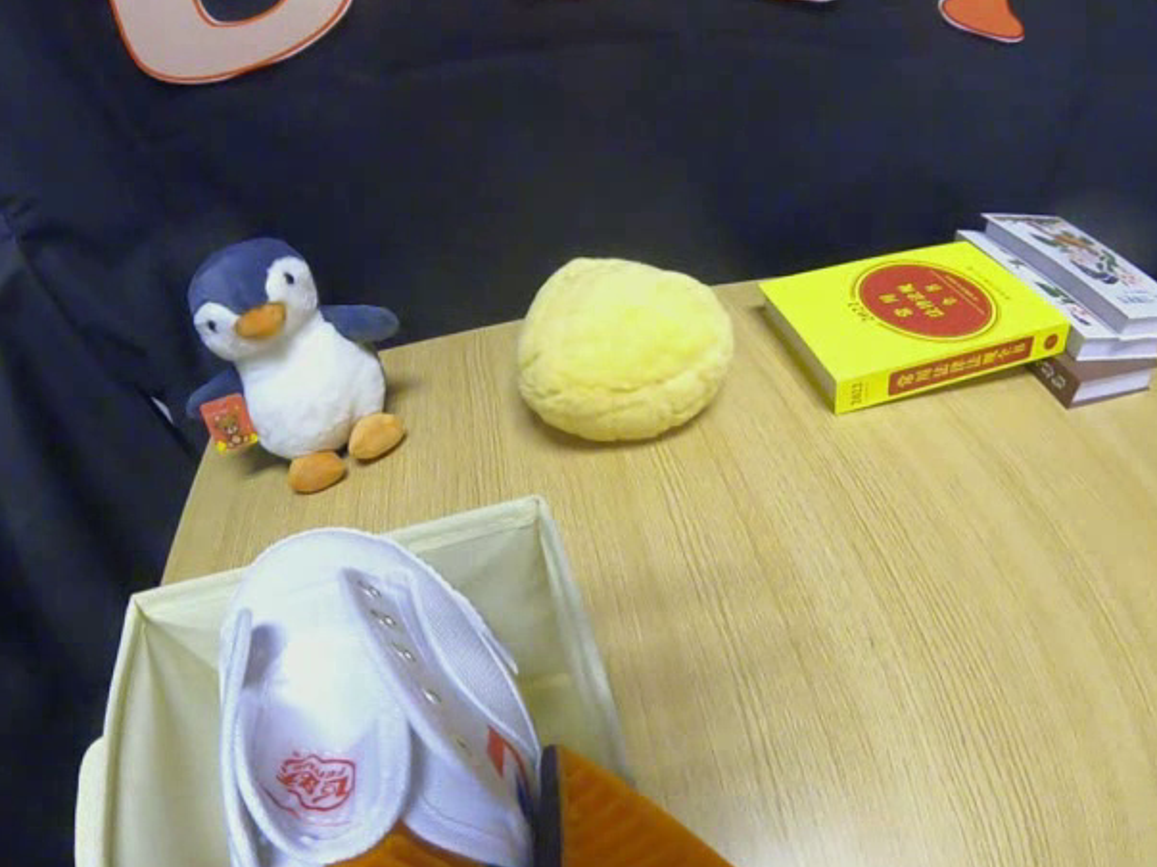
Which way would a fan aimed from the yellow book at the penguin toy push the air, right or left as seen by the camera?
Left
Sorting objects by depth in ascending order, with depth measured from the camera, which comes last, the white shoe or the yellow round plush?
The yellow round plush
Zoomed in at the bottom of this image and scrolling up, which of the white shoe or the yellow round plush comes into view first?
The white shoe
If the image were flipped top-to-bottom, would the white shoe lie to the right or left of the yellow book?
Left
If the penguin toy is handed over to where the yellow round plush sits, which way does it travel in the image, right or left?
Right
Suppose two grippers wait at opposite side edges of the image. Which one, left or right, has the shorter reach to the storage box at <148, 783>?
Left
